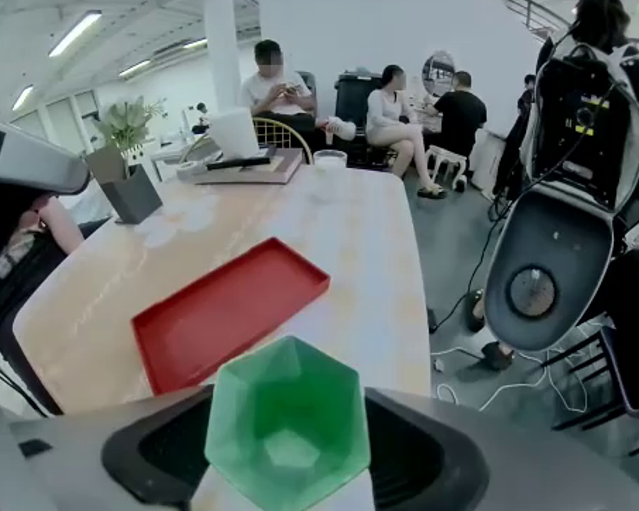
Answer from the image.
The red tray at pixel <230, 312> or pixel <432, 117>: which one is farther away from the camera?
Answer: pixel <432, 117>
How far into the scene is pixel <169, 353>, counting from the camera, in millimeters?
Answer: 156 millimeters
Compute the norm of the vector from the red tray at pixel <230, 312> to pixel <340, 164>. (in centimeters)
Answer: 28 centimeters
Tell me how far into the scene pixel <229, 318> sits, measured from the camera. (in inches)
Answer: 7 inches
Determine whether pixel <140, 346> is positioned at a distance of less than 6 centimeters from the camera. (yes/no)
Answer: no
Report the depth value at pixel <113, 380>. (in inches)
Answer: 5 inches
